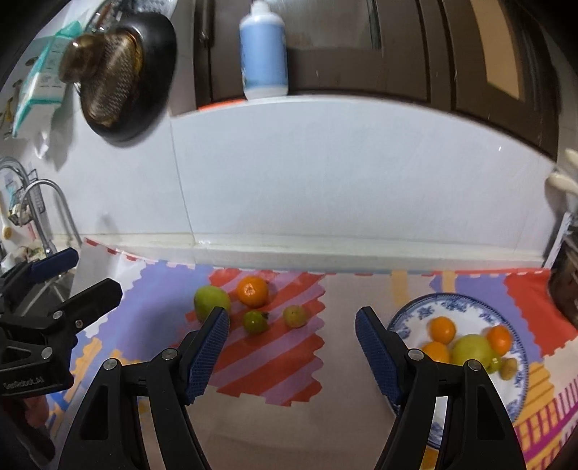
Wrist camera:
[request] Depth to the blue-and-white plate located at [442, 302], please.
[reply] 24.7 centimetres
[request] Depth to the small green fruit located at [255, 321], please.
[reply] 23.8 centimetres
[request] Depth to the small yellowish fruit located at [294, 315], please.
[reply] 24.2 centimetres
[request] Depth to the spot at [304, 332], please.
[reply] 24.6 centimetres
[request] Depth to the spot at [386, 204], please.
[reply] 27.0 centimetres
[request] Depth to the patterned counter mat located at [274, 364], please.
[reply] 21.1 centimetres
